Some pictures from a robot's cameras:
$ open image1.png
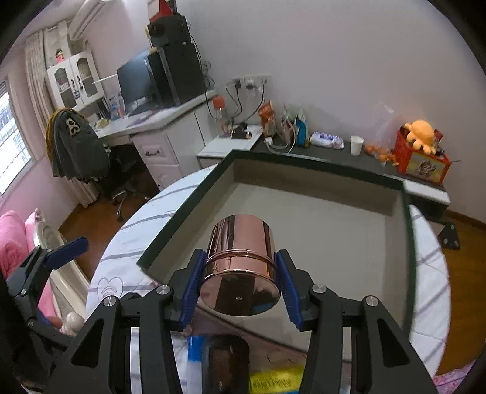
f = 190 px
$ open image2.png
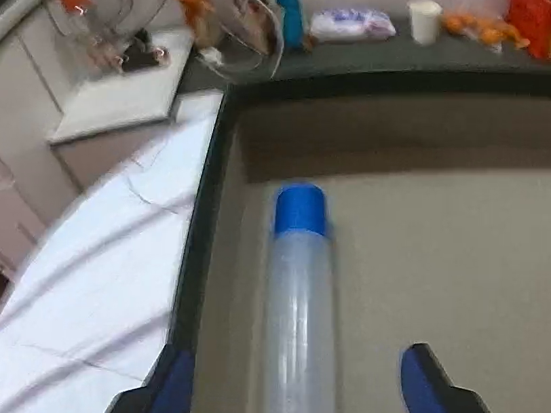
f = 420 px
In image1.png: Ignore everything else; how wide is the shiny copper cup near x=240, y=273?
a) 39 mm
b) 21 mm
a) 39 mm
